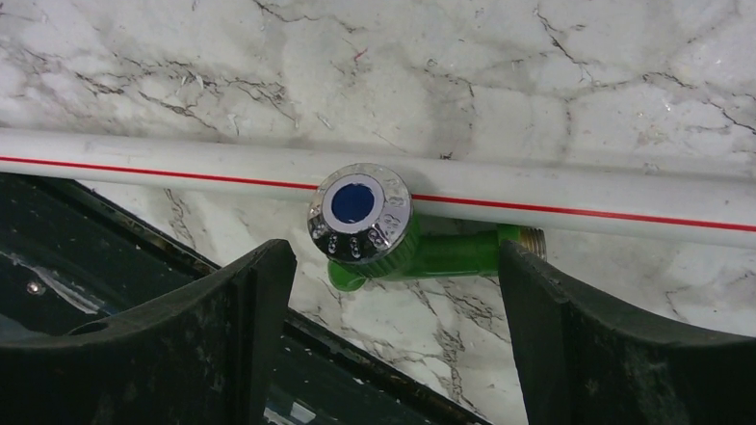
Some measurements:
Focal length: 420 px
Query: How far ahead of your fingertips is the pipe at (744, 215), counting only the way the gripper faces?
Result: About 0.9 cm
Query: Which way, and how far, should the hand shift sideways to be centered on the pipe at (744, 215)?
Result: Right by 12.7 cm
